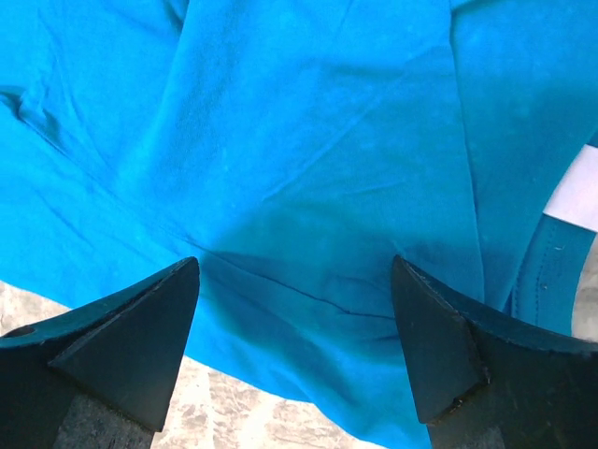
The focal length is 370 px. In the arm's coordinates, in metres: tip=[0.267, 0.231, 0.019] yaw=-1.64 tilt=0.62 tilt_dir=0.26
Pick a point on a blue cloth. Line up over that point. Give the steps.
Blue cloth: pixel (291, 144)
Where the gripper would land: (296, 263)
Offset right in the image ≈ -0.001 m
Offset up in the image ≈ 0.049 m
Image right, in the arm's axes = (cos(yaw), sin(yaw)) = (cos(-1.64), sin(-1.64)) = (-0.069, -0.998)
Image up, in the arm's axes = (-sin(yaw), cos(yaw)) = (0.998, -0.069)
Move = offset right × image right + offset up × image up = -0.001 × (-0.069, -0.998) + 0.049 × (0.998, -0.069) = (0.049, -0.002) m
Goal = tip + move = (0.267, 0.231) + (0.049, -0.002) = (0.316, 0.229) m
Distance to move = √(0.049² + (-0.002)²) = 0.049 m
Lined up to begin with (within 0.02 m)? 0.049 ≥ 0.02, so no
